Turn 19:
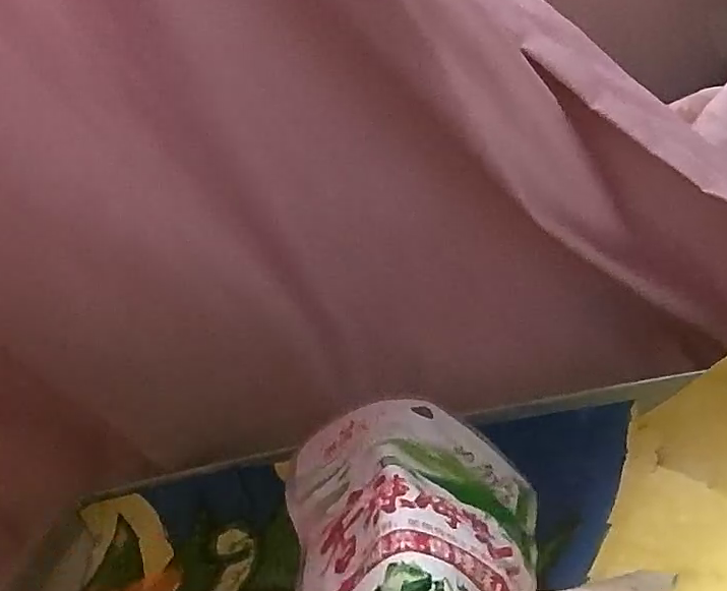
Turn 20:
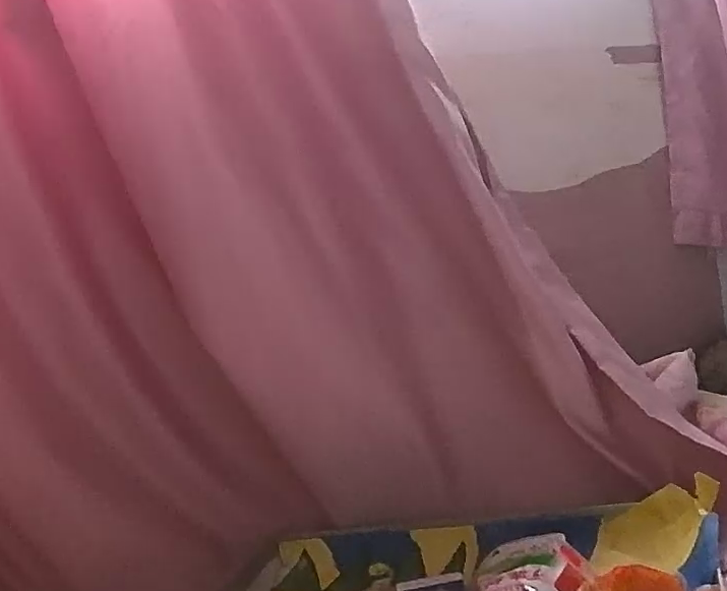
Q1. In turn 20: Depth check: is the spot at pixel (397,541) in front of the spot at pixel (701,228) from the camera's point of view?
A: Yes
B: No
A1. A

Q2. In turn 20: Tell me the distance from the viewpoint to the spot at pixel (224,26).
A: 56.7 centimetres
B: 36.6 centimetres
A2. A

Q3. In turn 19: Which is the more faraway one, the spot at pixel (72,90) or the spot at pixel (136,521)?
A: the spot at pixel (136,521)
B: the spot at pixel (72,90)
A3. A

